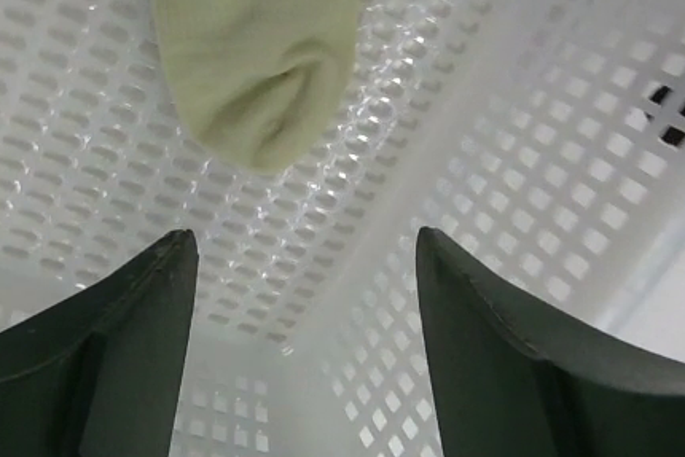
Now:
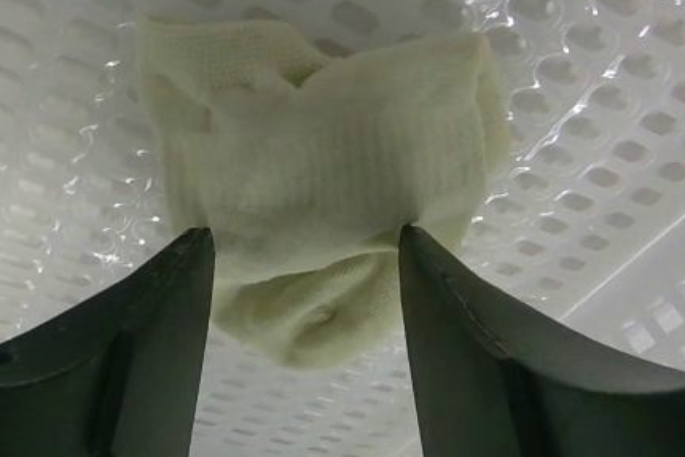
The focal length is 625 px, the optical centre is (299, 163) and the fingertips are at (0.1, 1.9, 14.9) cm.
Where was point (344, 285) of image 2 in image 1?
[286, 98]
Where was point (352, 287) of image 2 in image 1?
[291, 100]
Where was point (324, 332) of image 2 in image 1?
[277, 138]
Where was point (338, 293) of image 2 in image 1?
[283, 106]
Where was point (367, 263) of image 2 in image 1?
[297, 77]
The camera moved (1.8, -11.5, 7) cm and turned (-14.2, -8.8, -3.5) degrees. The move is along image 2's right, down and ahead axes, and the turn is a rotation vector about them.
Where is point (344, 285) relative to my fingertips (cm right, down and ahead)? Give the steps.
Match in image 1: (286, 98)
Lens distortion: small
With the camera's turn undone = (286, 98) rotated by (14.2, 8.8, 3.5) degrees = (394, -66)
Shift in y = -66 - 285 = -351 px
Pixels from centre = -66 - 163 = -229 px
Depth = (focal length · move down - pixels from centre · move ahead) / shift = (625 · (-11.5) - (-229) · 7) / (-351) = (-7187.5 - (-1603)) / (-351) = -5584.5 / (-351) = 15.9 cm
Right of the camera = (x - centre x) · depth / focal length = (344 - 299) · 15.9 / 625 = 1.1 cm
Down from the camera = (y - centre y) · depth / focal length = (285 - 163) · 15.9 / 625 = 3.1 cm
Offset = (right, down, depth) - fingertips = (1.1, 3.1, 15.9) - (0.1, 1.9, 14.9) = (1.0, 1.2, 1.0) cm
Is that point where the fingertips would close? maybe
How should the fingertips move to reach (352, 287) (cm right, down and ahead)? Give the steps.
Match in image 1: (291, 100)
Lens distortion: small
With the camera's turn undone = (291, 100) rotated by (14.2, 8.8, 3.5) degrees = (400, -63)
Shift in y = -63 - 287 = -350 px
Pixels from centre = -63 - 163 = -226 px
Depth = (focal length · move down - pixels from centre · move ahead) / shift = (625 · (-11.5) - (-226) · 7) / (-350) = (-7187.5 - (-1582)) / (-350) = -5605.5 / (-350) = 16.0 cm
Right of the camera = (x - centre x) · depth / focal length = (352 - 299) · 16.0 / 625 = 1.4 cm
Down from the camera = (y - centre y) · depth / focal length = (287 - 163) · 16.0 / 625 = 3.2 cm
Offset = (right, down, depth) - fingertips = (1.4, 3.2, 16.0) - (0.1, 1.9, 14.9) = (1.3, 1.3, 1.1) cm
Is that point where the fingertips would close? maybe
